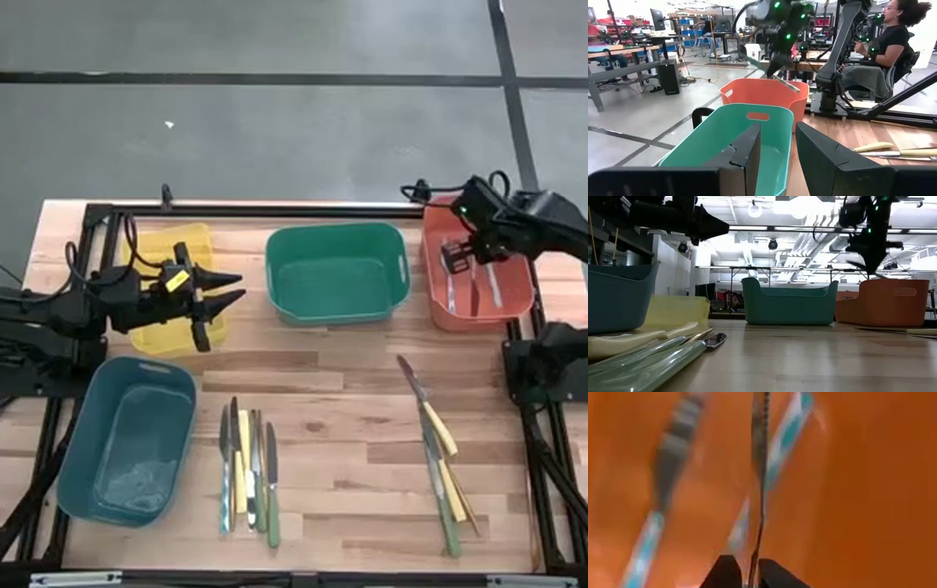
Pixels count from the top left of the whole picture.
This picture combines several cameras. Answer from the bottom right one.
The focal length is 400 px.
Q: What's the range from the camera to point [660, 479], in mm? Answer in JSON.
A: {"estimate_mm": 253}
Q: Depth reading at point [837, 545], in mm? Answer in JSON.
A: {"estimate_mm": 242}
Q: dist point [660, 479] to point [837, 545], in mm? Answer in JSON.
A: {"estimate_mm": 118}
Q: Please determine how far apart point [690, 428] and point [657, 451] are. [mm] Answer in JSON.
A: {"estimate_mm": 27}
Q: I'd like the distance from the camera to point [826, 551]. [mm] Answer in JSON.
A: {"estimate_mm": 250}
